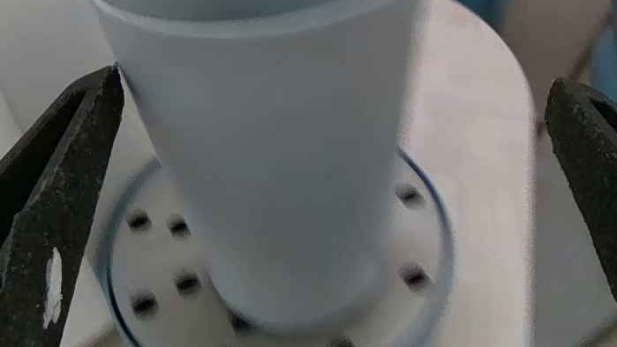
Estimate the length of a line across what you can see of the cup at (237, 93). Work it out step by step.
Real span ~ 6.7 cm
Edge pixels: (125, 76), (399, 120)
Span in the image = sqrt((399 - 125)**2 + (120 - 76)**2) = 278 px
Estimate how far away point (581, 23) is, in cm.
112.8
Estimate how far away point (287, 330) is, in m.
0.19
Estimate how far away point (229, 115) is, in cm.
12.4
